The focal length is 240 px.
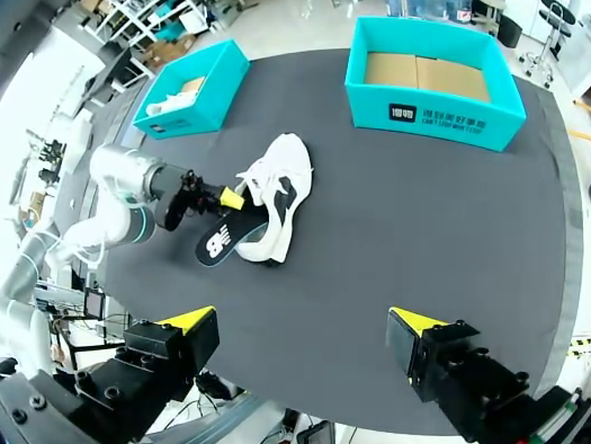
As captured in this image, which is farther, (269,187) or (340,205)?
(340,205)

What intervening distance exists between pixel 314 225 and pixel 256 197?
138 millimetres

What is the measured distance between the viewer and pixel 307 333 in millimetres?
441

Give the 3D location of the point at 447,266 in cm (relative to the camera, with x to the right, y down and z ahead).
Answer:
(28.9, 8.4, 37.9)

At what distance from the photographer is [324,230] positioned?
0.48 m

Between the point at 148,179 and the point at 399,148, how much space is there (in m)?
0.52

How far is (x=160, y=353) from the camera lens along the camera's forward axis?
6.9cm

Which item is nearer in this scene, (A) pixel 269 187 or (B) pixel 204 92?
(A) pixel 269 187

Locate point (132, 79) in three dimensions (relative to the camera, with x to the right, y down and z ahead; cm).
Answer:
(-280.7, -242.8, 276.2)

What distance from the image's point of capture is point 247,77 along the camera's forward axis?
68.8 cm

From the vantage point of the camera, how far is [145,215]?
1.496 feet

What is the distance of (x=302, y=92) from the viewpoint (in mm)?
586

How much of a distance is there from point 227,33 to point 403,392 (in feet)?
12.09

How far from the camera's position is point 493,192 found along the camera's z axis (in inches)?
14.50

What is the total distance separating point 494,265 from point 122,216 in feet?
2.49

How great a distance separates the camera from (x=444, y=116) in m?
0.36

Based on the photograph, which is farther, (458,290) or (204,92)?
(204,92)

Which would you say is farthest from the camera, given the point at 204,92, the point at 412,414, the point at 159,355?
the point at 204,92

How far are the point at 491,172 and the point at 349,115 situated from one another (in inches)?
14.22

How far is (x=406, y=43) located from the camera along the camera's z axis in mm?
461

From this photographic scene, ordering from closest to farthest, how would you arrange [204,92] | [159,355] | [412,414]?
[159,355] < [412,414] < [204,92]

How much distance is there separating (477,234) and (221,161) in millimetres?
650

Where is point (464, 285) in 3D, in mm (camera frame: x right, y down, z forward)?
(322, 121, 357)
